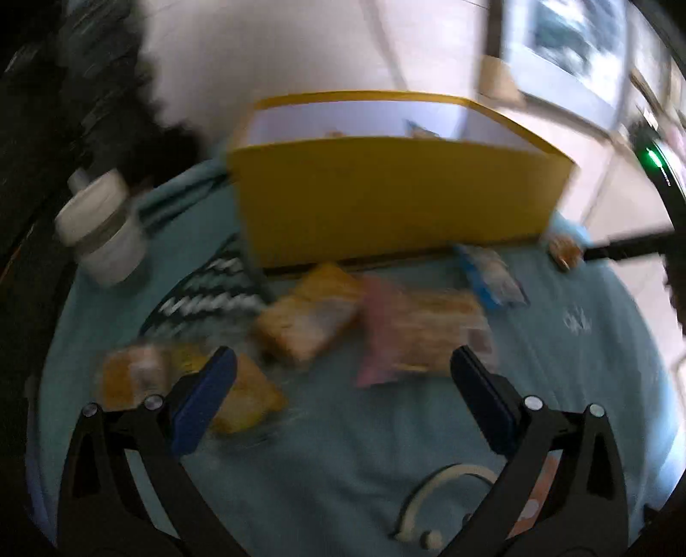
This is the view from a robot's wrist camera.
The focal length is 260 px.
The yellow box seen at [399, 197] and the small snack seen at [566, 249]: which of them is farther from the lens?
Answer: The small snack is the more distant one.
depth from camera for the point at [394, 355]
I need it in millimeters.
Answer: I'd estimate 145 mm.
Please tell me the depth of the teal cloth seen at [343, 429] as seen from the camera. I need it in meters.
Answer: Roughly 0.144 m from the viewpoint.
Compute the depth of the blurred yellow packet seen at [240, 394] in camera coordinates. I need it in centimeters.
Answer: Roughly 13.3 cm from the viewpoint.
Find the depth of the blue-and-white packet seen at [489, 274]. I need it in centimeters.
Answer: Roughly 20.2 cm.
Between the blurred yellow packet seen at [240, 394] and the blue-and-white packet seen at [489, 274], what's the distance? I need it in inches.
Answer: I get 8.3 in.
